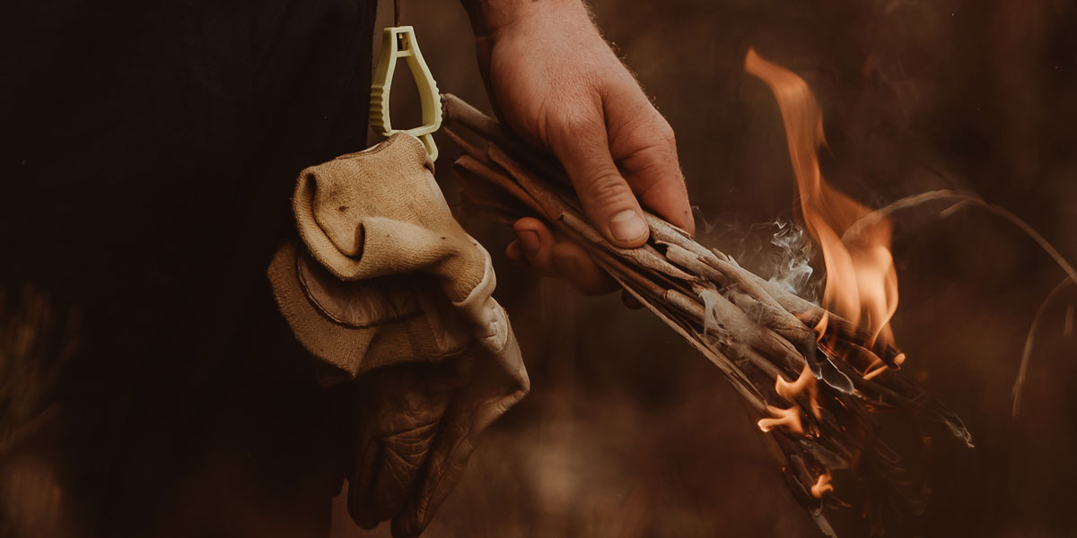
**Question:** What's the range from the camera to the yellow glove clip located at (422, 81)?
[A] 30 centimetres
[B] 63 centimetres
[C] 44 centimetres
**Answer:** [C] 44 centimetres

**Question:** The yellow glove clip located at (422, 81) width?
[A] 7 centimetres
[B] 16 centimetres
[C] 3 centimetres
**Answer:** [C] 3 centimetres

